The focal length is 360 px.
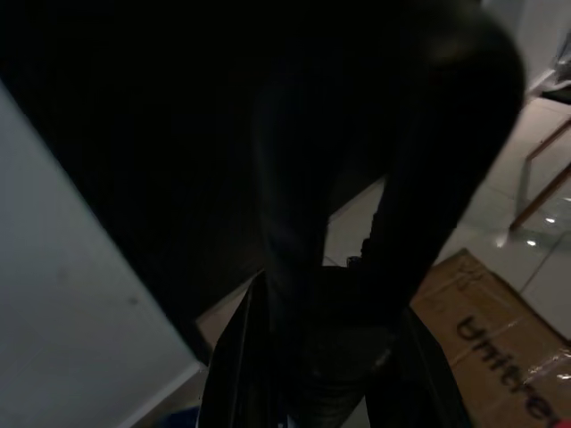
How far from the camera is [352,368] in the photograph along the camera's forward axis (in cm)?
6.7

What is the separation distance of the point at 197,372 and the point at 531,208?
89.9 cm

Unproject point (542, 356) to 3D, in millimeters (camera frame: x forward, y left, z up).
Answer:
(511, -363, -206)

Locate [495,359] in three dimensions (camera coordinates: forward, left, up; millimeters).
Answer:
(516, -300, -213)

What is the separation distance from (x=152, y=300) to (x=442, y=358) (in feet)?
1.828

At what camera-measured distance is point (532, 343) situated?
0.524m

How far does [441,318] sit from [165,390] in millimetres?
545

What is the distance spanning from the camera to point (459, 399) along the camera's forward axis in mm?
65

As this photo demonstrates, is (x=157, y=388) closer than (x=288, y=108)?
No

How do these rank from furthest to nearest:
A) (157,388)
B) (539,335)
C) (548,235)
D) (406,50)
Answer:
(548,235)
(157,388)
(539,335)
(406,50)

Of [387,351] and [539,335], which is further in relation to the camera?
[539,335]

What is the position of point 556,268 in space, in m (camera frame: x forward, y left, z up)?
(0.874, -0.657, -0.140)

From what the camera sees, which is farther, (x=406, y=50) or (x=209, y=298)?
(x=209, y=298)

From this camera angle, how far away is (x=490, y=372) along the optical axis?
1.663ft

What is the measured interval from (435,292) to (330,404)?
1.920 feet

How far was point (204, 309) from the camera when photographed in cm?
80.5

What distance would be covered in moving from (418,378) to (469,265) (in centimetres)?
63.7

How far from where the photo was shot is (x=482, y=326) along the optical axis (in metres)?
0.550

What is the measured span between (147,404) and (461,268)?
644mm

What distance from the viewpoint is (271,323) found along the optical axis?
0.072m

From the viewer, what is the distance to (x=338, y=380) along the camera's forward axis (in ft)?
0.220

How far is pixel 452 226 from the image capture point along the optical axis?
64 millimetres

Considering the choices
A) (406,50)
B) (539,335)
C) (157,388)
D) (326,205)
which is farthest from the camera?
(157,388)
